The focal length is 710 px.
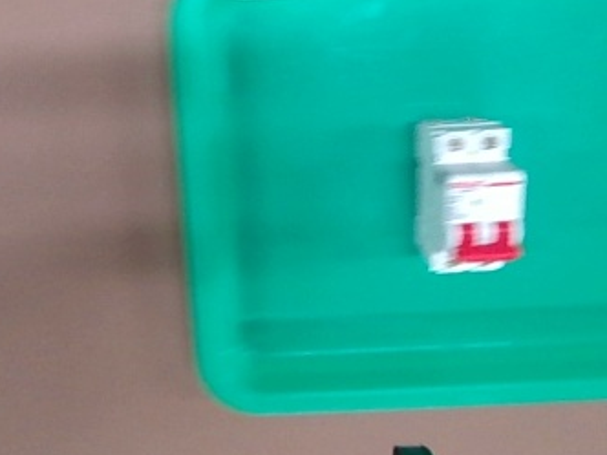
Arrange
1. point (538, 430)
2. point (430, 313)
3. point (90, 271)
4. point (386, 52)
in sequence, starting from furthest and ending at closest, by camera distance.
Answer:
point (538, 430) → point (430, 313) → point (90, 271) → point (386, 52)

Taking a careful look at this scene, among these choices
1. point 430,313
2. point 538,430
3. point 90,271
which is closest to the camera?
point 90,271

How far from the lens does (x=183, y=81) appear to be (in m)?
0.360

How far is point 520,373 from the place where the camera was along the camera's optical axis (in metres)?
0.444

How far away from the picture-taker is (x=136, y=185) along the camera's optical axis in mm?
404

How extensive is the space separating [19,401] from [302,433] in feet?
0.609

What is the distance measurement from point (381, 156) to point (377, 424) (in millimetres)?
181

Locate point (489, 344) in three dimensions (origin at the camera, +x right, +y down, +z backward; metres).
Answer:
(0.114, 0.072, -0.453)

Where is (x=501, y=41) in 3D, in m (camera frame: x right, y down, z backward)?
(0.107, -0.102, -0.393)

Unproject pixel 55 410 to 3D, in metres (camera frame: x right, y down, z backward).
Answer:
(-0.161, 0.119, -0.449)

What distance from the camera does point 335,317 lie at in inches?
17.38

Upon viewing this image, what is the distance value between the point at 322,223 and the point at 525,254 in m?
0.124

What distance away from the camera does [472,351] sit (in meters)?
0.451

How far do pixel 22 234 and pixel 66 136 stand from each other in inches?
2.65

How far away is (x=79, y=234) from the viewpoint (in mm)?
410

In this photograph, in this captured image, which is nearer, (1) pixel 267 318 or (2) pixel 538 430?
(1) pixel 267 318

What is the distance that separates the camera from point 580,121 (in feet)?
1.354

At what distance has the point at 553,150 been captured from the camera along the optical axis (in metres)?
0.417

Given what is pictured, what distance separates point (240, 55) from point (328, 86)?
5.1cm

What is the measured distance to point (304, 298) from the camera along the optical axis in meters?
0.436

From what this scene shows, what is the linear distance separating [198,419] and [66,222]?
6.13 inches

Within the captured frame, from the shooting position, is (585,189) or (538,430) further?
(538,430)

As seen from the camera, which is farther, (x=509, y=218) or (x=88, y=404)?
(x=88, y=404)
